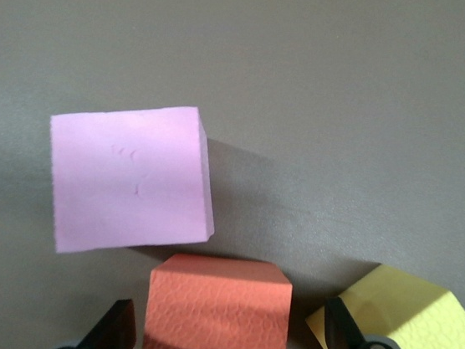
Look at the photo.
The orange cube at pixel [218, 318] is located 1.3 in from the end effector's fingertips.
